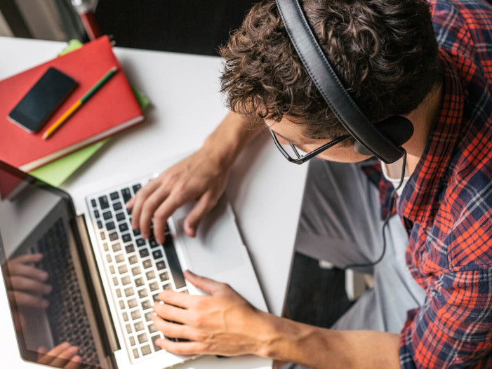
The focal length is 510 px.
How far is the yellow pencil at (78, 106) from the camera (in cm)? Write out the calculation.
Edges: (43, 139), (117, 67)
Real size across the line of sight ≈ 20.7 cm
Size in pixels = sqrt((117 - 43)^2 + (139 - 67)^2) = 103 px
Distance from the camera = focal length * real size / size in pixels = 510 * 20.7 / 103 = 102.5 cm
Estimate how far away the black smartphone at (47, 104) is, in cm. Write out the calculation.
Edges: (65, 73), (19, 126)
Real size across the line of sight ≈ 14.2 cm
Size in pixels = sqrt((65 - 19)^2 + (126 - 73)^2) = 70 px
Distance from the camera = focal length * real size / size in pixels = 510 * 14.2 / 70 = 103.5 cm
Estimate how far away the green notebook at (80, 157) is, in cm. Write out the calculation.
Edges: (134, 87), (55, 185)
Real size across the line of sight ≈ 24.8 cm
Size in pixels = sqrt((134 - 55)^2 + (185 - 87)^2) = 126 px
Distance from the camera = focal length * real size / size in pixels = 510 * 24.8 / 126 = 100.4 cm
